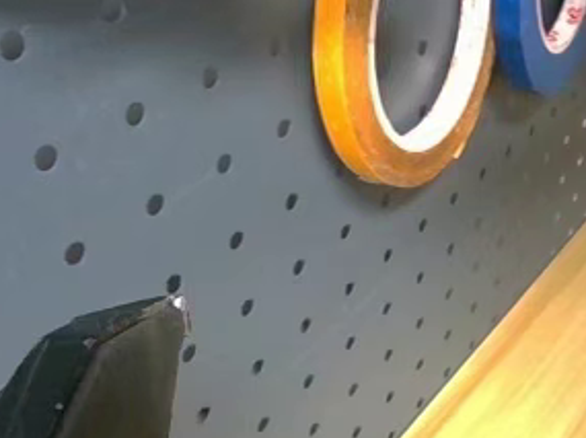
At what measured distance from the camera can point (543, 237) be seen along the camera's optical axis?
0.426 m

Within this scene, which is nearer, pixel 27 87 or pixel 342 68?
pixel 27 87

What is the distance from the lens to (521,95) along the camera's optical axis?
13.44 inches

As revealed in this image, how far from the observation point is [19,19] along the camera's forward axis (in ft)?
0.513

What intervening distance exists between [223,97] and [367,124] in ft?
0.158

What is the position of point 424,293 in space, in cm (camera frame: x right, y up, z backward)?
(5.3, -3.0, -32.3)

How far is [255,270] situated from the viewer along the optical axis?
233mm

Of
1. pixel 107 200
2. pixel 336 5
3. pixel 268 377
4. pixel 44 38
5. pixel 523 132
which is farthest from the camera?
pixel 523 132

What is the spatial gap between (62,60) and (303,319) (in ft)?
0.401

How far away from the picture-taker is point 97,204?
0.600 feet

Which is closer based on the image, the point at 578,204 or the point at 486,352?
the point at 486,352

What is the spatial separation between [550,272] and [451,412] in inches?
4.81

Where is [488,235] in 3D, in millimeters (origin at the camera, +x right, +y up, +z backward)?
(88, -7, -358)

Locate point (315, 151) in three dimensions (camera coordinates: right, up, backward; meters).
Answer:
(0.007, 0.020, -0.238)

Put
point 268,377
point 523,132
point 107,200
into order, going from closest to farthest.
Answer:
1. point 107,200
2. point 268,377
3. point 523,132

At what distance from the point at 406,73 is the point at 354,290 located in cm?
7.5

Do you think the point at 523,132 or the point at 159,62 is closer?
the point at 159,62

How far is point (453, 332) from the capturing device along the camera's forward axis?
36.1 centimetres

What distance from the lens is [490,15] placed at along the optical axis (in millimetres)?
280

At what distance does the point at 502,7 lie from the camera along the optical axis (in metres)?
0.282

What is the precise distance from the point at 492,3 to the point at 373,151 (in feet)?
0.279

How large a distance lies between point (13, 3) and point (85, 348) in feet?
0.305

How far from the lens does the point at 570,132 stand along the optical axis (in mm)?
409
